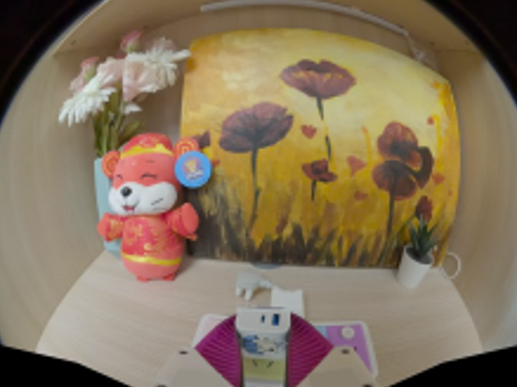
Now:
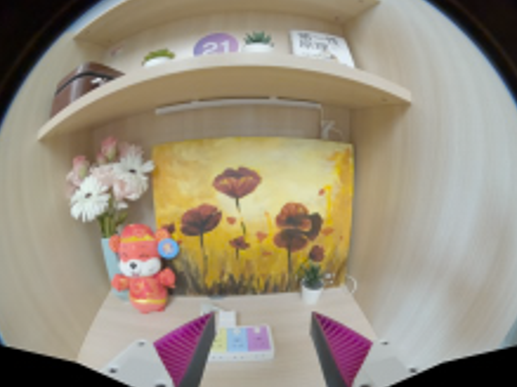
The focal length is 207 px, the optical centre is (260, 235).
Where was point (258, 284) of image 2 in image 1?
[339, 248]
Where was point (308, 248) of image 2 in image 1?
[415, 199]
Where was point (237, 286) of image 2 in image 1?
[304, 249]
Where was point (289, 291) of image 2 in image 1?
[380, 266]
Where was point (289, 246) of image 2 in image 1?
[392, 189]
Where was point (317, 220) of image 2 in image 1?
[428, 158]
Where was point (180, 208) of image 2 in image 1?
[223, 110]
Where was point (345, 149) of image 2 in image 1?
[444, 84]
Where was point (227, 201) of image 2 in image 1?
[304, 102]
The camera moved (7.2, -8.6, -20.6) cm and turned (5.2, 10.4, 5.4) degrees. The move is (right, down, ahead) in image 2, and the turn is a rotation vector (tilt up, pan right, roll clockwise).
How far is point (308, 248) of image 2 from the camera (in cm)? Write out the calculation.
Match in image 1: (415, 199)
Lens distortion: too large to triangulate
Depth ~ 50.5 cm
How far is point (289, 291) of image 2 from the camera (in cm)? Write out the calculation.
Match in image 1: (380, 266)
Lens distortion: too large to triangulate
Depth ~ 53.6 cm
